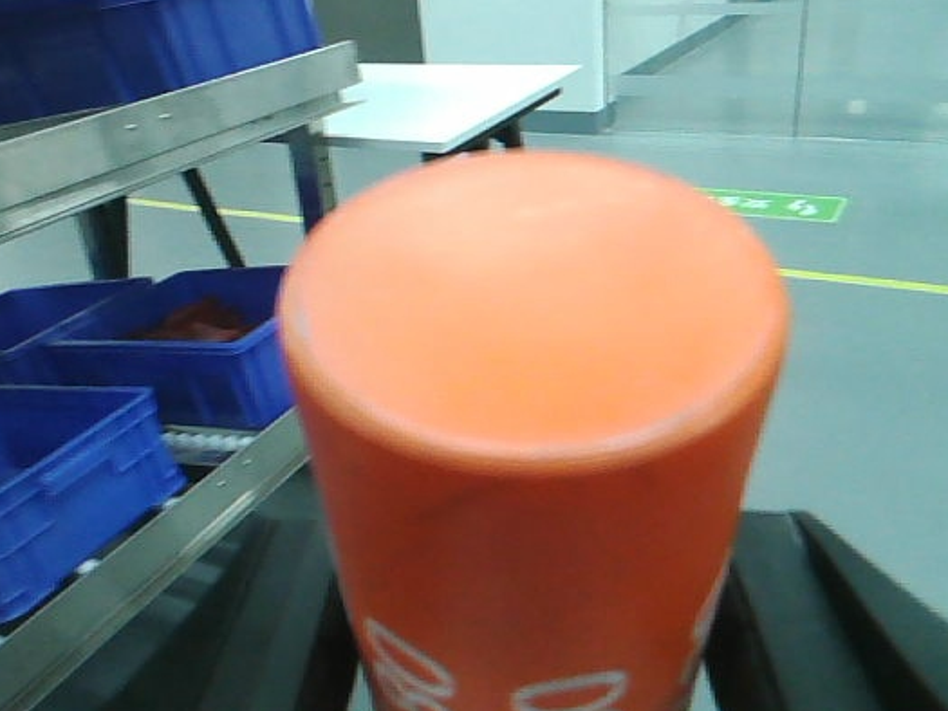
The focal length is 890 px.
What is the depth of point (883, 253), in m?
3.226
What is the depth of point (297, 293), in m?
0.083
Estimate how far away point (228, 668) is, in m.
0.092
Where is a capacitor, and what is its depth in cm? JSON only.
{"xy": [539, 470], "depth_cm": 7.0}
